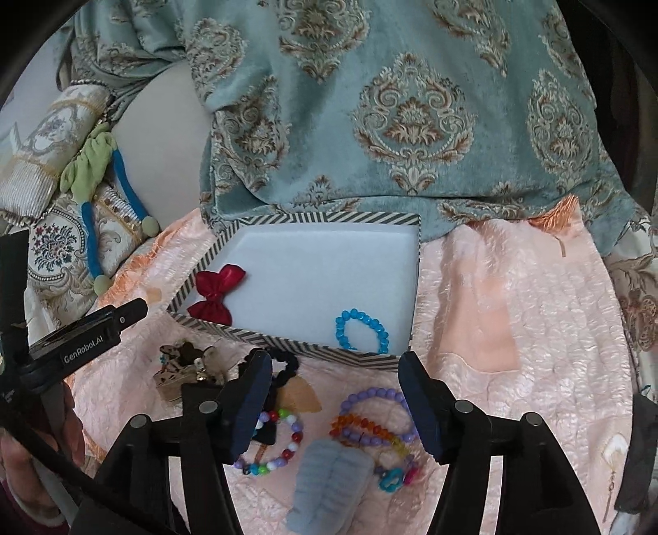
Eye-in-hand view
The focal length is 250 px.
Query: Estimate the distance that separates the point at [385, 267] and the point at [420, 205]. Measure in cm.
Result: Around 15.2 centimetres.
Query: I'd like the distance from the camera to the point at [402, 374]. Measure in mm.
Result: It's 103 millimetres away.
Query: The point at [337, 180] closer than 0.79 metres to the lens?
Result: yes
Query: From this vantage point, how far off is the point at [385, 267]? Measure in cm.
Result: 33.0 centimetres from the camera.
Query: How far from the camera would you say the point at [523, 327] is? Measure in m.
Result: The depth is 0.224 metres.
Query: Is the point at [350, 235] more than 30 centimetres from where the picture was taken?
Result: yes
